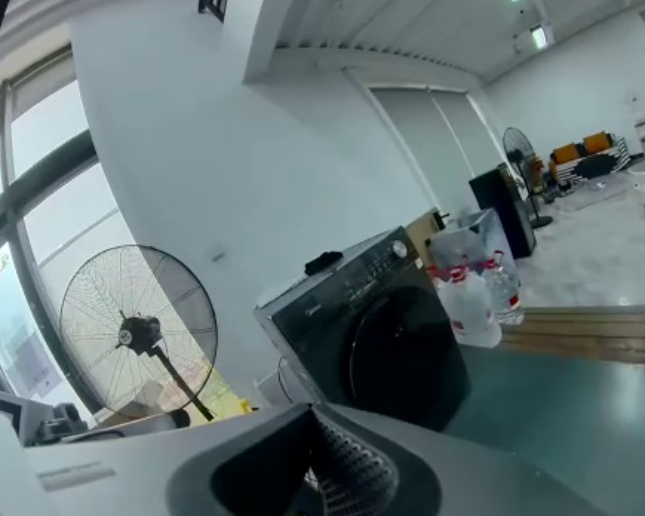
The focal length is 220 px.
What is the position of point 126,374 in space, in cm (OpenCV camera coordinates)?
(-93.6, 51.6, 75.3)

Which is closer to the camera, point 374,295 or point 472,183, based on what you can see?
point 374,295

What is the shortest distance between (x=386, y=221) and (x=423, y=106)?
240.6 centimetres

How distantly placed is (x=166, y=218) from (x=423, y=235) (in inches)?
78.86

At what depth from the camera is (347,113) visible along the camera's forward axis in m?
1.950

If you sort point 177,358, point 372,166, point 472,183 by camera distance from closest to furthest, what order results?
point 177,358, point 372,166, point 472,183

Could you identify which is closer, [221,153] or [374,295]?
[374,295]

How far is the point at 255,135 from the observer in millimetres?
1518

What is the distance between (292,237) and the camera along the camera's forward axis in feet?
4.874

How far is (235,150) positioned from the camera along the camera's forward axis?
1.433m

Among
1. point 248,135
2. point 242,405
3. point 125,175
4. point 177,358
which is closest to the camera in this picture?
point 242,405

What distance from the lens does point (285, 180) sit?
1.545 m

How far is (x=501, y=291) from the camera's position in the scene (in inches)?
49.39

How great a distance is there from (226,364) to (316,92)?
228.8 cm

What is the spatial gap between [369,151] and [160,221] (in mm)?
1736

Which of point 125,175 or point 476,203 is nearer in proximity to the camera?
point 125,175

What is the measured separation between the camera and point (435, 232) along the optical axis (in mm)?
2048

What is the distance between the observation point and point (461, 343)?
1.204 meters

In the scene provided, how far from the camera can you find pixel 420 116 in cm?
280.5

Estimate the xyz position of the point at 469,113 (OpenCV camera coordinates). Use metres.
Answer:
(2.813, -2.899, 3.662)

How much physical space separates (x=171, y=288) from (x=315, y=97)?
1920 mm

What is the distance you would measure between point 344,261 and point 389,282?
167 millimetres

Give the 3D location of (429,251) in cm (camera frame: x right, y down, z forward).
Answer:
(97.9, -8.1, 197.3)
